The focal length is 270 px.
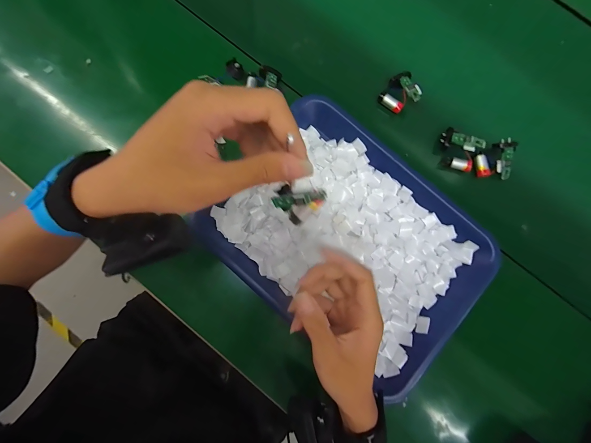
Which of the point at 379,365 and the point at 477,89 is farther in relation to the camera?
the point at 477,89

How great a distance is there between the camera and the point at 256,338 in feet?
1.41

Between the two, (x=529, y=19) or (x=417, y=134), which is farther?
(x=417, y=134)

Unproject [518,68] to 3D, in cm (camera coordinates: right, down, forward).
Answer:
(35.6, -24.5, 43.1)

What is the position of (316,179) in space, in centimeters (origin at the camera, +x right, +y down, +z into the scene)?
(2.8, -5.7, 36.4)

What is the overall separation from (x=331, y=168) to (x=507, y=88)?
342 mm

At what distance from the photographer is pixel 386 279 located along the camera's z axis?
1.140ft

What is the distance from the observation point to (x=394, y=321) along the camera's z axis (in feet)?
1.12

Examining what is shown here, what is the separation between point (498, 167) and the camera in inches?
15.16

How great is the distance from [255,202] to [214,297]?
0.610 feet

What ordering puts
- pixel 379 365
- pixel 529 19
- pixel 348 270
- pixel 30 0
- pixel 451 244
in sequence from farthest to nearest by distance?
pixel 30 0, pixel 529 19, pixel 451 244, pixel 379 365, pixel 348 270

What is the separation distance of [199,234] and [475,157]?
395mm

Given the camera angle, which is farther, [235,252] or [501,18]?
[501,18]

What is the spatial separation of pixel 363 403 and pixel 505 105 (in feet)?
1.67

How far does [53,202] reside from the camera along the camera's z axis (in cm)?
17.4

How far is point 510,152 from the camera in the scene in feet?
1.24

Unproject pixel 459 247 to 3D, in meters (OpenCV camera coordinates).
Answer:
(0.223, 0.036, 0.366)

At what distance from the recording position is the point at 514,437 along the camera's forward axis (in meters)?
0.34

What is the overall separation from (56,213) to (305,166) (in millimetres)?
165

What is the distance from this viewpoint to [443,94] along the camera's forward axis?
505 millimetres

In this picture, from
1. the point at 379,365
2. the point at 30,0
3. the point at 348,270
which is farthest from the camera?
the point at 30,0

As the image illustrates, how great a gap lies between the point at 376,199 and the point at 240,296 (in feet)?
0.86

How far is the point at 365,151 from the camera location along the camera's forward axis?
14.43 inches
